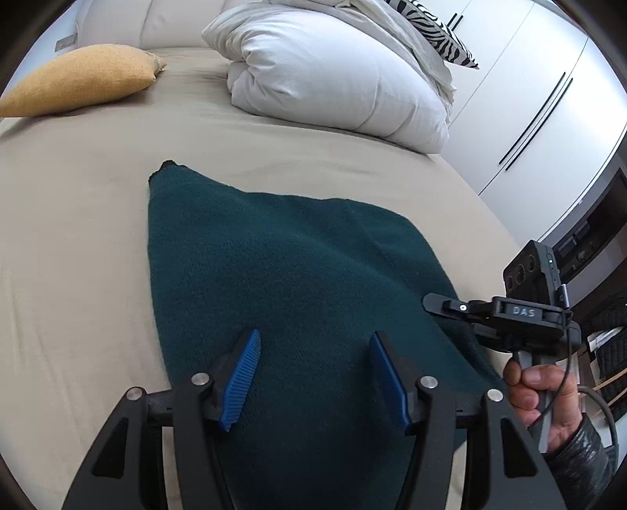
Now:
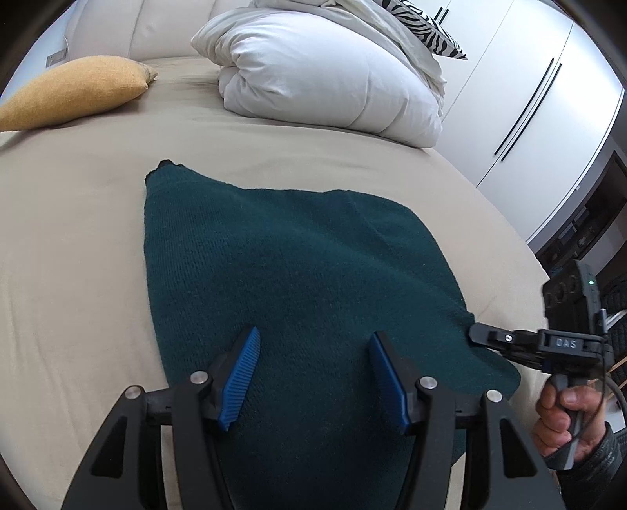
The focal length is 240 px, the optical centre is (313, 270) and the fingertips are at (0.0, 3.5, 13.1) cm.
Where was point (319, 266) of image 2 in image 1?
[319, 270]
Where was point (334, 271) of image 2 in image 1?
[334, 275]
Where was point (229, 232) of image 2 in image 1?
[233, 235]
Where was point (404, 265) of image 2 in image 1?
[399, 273]
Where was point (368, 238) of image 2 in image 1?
[366, 246]
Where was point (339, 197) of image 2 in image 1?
[338, 205]
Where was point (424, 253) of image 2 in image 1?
[420, 261]
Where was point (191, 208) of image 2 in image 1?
[194, 211]
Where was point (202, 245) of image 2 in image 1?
[206, 247]
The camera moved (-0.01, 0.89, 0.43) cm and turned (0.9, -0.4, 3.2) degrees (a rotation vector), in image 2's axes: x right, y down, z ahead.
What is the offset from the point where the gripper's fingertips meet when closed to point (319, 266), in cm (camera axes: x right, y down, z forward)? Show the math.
Same point in image 1: (319, 270)
Lens distortion: small
With the camera's turn undone = (319, 270) rotated by (-0.9, 0.4, -3.2) degrees = (321, 273)
Parallax in y = 273 - 266 = 7 px, too small to triangulate
Depth by eye: about 16.0 cm
Right of the camera = (x - centre x) * depth / focal length = (319 - 313) * 16.0 / 240 = 0.4 cm
Down from the camera = (y - centre y) * depth / focal length = (266 - 270) * 16.0 / 240 = -0.3 cm
Offset = (right, down, depth) - fingertips = (0.4, -0.3, 16.0) - (0.0, 3.5, 13.1) = (0.4, -3.8, 2.9) cm
Would closing now pinch that exact spot? no
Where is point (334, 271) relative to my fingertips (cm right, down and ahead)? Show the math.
Same point in image 1: (334, 275)
Lens distortion: small
With the camera's turn undone = (334, 275) rotated by (-0.9, 0.4, -3.2) degrees = (336, 278)
Parallax in y = 278 - 271 = 7 px, too small to triangulate
Depth by eye: about 16.3 cm
Right of the camera = (x - centre x) * depth / focal length = (334 - 313) * 16.3 / 240 = 1.4 cm
Down from the camera = (y - centre y) * depth / focal length = (271 - 270) * 16.3 / 240 = 0.1 cm
Offset = (right, down, depth) - fingertips = (1.4, 0.1, 16.3) - (0.0, 3.5, 13.1) = (1.4, -3.4, 3.2) cm
Would closing now pinch that exact spot? no
